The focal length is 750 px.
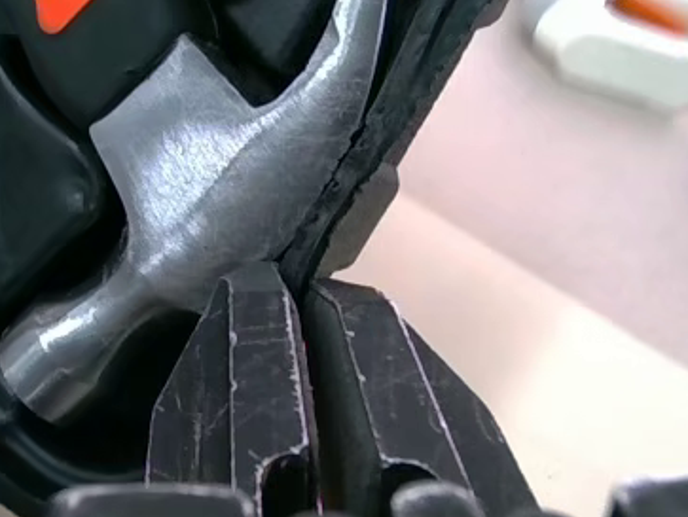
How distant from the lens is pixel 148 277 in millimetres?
109

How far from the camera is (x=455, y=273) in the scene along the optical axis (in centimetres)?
23.4

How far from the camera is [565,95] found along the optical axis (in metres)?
0.329

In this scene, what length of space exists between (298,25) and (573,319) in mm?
160

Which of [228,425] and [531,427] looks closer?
[228,425]

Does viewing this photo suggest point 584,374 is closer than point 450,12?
No

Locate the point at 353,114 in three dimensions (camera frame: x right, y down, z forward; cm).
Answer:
(0.1, -1.9, 10.1)

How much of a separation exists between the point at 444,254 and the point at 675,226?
0.101 metres

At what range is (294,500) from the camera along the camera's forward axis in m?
0.064

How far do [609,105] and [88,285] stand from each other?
274mm

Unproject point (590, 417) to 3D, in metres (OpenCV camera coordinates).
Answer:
(0.065, 0.043, 0.210)

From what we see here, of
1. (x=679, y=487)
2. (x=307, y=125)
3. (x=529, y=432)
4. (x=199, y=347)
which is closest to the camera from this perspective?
(x=679, y=487)

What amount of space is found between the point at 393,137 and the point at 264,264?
0.079 feet

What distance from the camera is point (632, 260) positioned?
26.6 cm

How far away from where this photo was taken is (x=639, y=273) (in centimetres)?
26.2

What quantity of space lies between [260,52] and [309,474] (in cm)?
6.4

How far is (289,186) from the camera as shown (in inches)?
4.06

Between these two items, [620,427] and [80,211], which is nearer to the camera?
[80,211]

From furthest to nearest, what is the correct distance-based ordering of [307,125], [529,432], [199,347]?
[529,432] > [307,125] > [199,347]

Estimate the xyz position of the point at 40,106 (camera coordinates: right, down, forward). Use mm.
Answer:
(-47, -24, 113)

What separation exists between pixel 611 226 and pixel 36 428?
215 mm

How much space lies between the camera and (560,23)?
1.075 feet

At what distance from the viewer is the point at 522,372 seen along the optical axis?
0.702ft
